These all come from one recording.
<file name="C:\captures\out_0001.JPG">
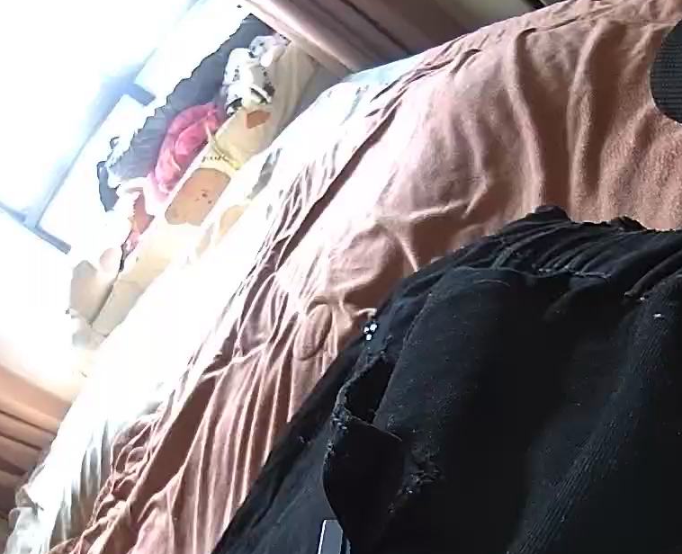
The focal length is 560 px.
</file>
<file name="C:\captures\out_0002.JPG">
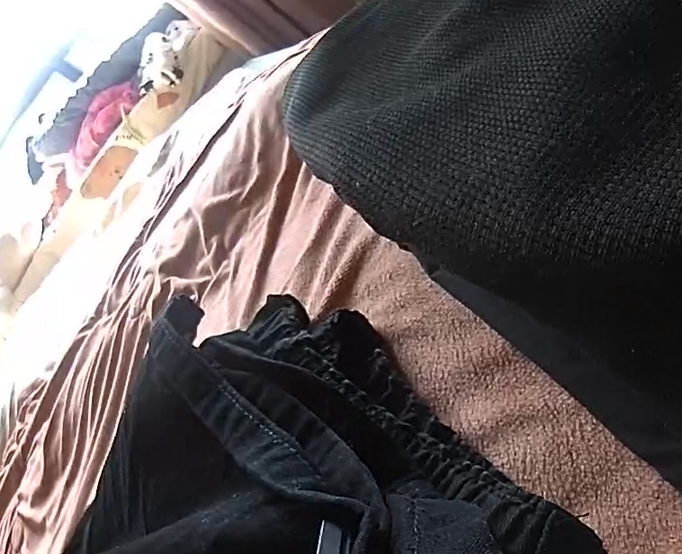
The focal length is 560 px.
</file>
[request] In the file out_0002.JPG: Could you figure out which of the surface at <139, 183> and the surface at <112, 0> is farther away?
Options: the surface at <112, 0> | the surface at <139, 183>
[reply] the surface at <112, 0>
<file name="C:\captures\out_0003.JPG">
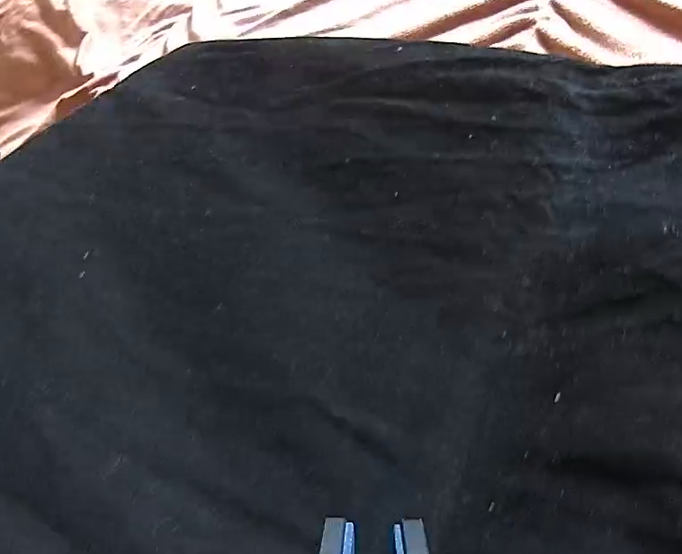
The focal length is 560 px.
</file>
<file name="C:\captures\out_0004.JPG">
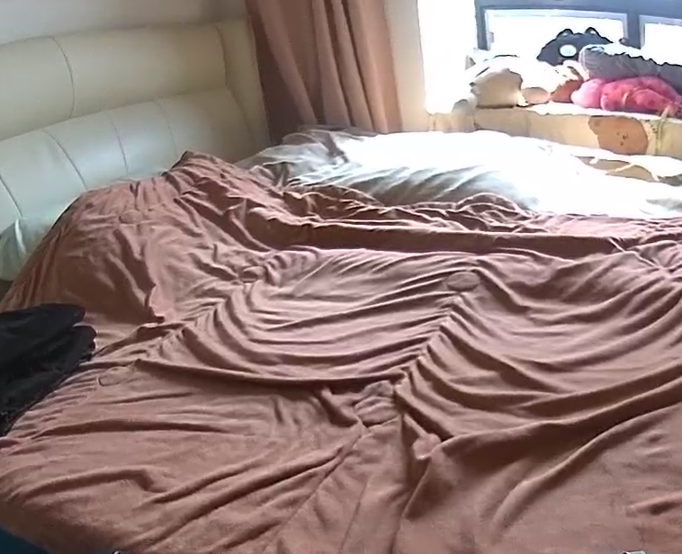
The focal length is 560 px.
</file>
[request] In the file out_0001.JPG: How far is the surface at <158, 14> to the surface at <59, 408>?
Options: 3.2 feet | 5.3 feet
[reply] 5.3 feet
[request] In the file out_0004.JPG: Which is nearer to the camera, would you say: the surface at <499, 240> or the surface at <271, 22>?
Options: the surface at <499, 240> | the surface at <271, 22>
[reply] the surface at <499, 240>
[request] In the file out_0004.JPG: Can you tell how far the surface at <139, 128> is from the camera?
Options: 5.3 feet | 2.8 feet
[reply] 5.3 feet
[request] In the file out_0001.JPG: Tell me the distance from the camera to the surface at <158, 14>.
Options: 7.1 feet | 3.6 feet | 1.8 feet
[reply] 7.1 feet
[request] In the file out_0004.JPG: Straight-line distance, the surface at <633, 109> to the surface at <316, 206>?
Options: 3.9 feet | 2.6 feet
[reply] 3.9 feet
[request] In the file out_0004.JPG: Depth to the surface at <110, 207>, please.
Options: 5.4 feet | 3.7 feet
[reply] 3.7 feet
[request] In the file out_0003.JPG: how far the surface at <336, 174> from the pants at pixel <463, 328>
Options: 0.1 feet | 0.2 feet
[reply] 0.2 feet
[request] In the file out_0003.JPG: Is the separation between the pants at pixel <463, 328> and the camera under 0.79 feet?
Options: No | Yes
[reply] Yes
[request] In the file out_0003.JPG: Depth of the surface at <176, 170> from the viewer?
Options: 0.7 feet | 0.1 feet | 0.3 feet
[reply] 0.7 feet
